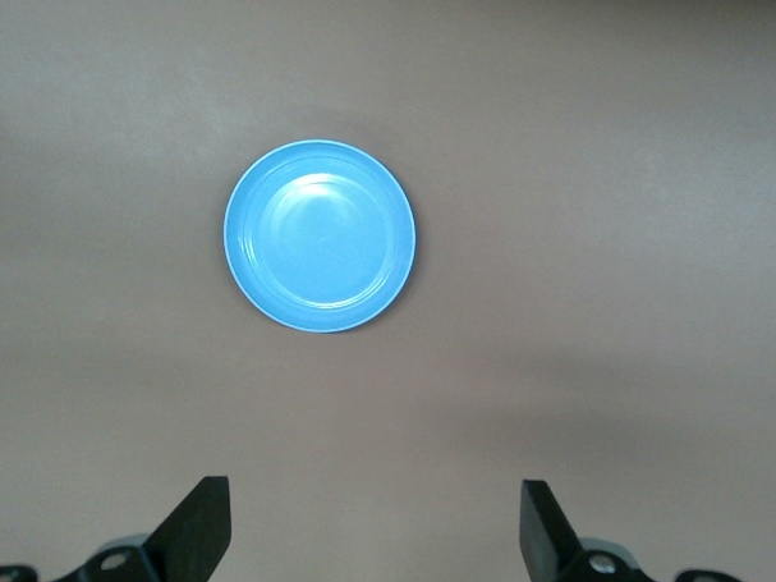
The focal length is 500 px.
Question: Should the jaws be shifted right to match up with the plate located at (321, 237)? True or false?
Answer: false

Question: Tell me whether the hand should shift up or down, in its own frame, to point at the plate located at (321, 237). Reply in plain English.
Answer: To aim directly at the plate located at (321, 237), the end effector must shift, in its own frame, up.

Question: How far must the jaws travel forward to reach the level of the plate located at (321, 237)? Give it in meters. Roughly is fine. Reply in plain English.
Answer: Projected onto the approach axis, the distance from the fingertips to the plate located at (321, 237) comes to 0.38 meters.

